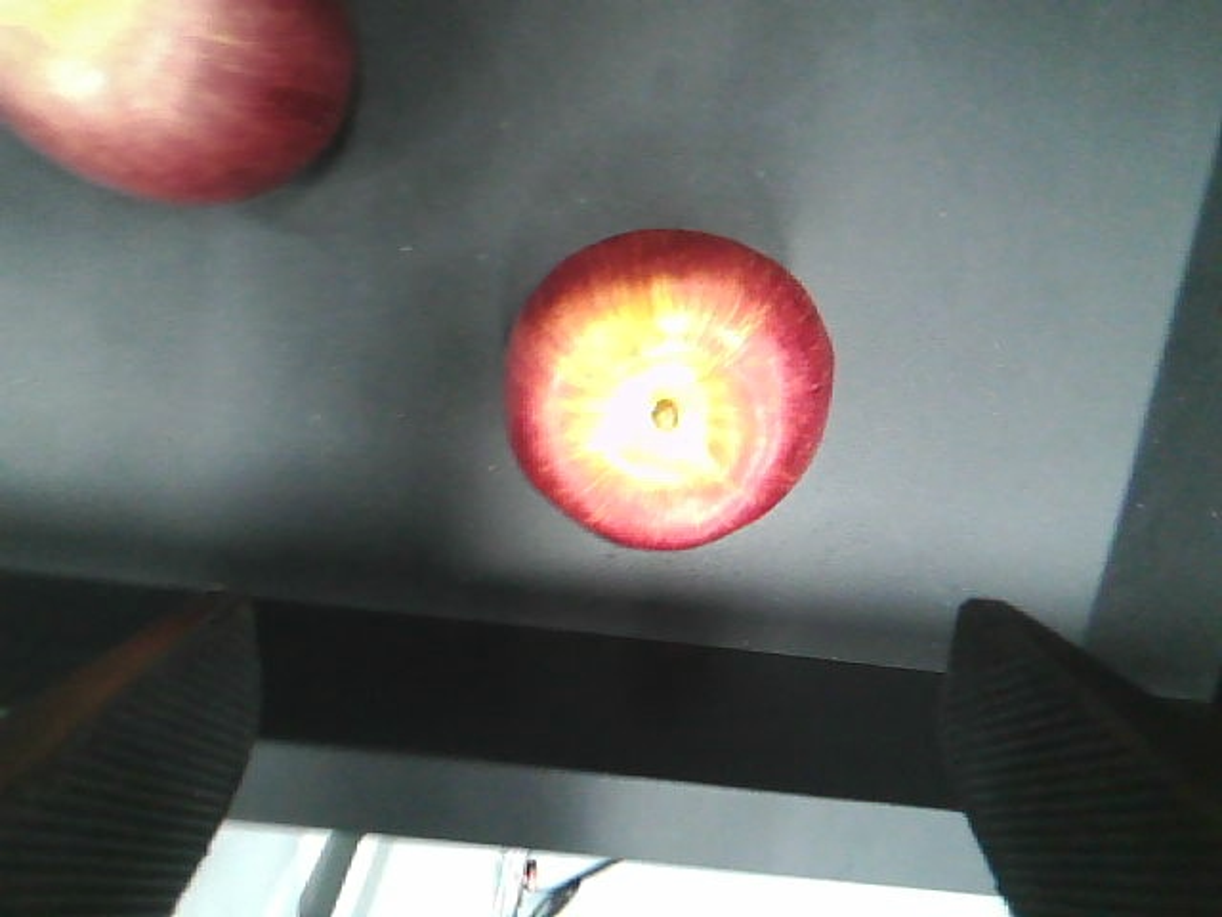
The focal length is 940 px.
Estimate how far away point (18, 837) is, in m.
0.073
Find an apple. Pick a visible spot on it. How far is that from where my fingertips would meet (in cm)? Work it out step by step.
Where the fingertips would meet: at (619, 664), depth ≈ 12.0 cm
Apple: at (669, 363), depth ≈ 20.5 cm
Ahead = object depth − fingertip depth = 20.5 − 12.0 = 8.5 cm
Right of the fingertips ≈ 1.1 cm
Down from the fingertips ≈ -4.4 cm
Total distance = √(ahead² + right² + down²) = √(8.5² + 1.1² + (-4.4)²) = 9.6 cm
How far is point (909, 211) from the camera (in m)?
0.266
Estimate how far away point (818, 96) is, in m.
0.259
